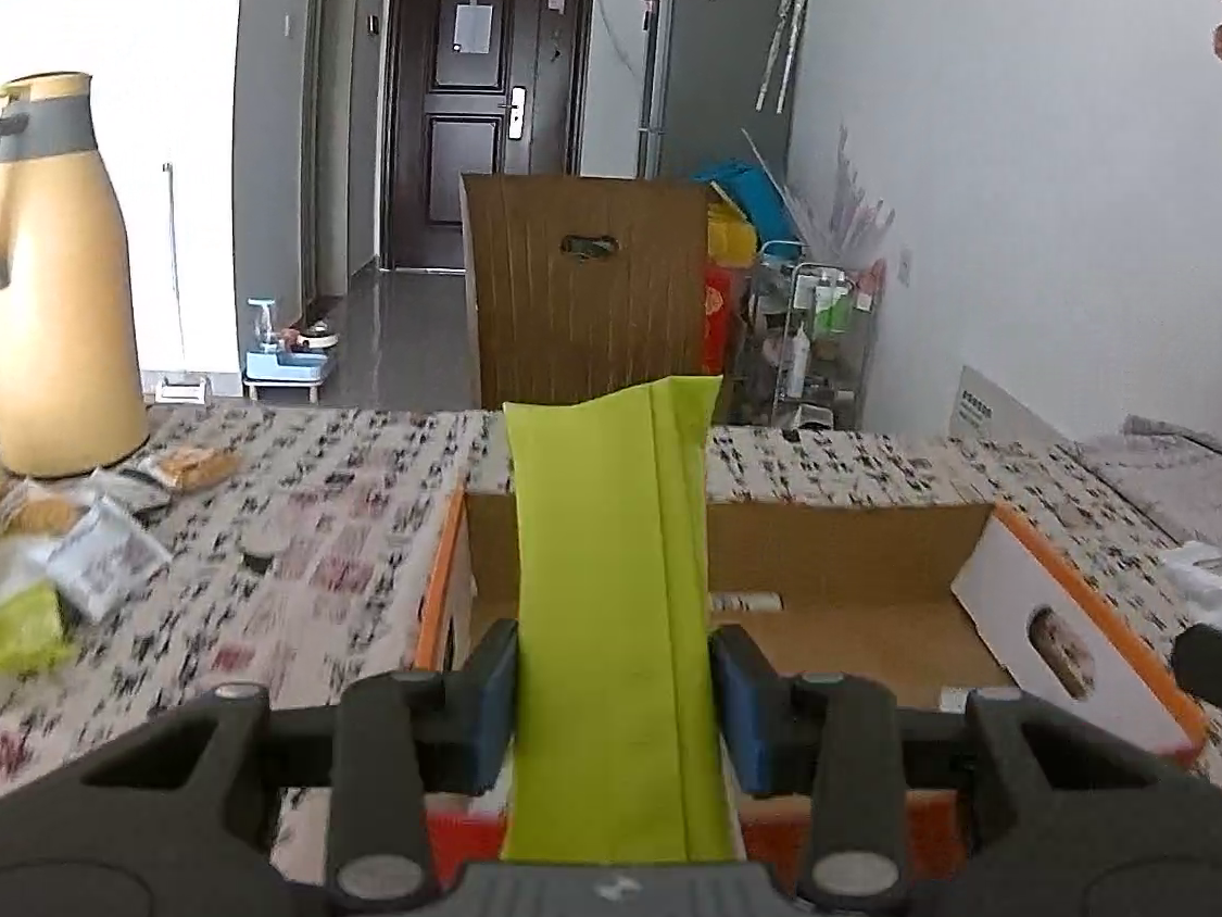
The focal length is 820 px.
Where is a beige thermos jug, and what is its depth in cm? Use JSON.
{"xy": [57, 280], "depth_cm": 48.8}
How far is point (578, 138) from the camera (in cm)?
452.3
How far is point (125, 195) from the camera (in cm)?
236.8
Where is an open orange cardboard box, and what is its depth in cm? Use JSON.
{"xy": [1088, 661], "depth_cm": 35.5}
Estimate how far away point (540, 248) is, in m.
1.185
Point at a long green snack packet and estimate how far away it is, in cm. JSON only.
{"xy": [611, 585], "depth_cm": 13.7}
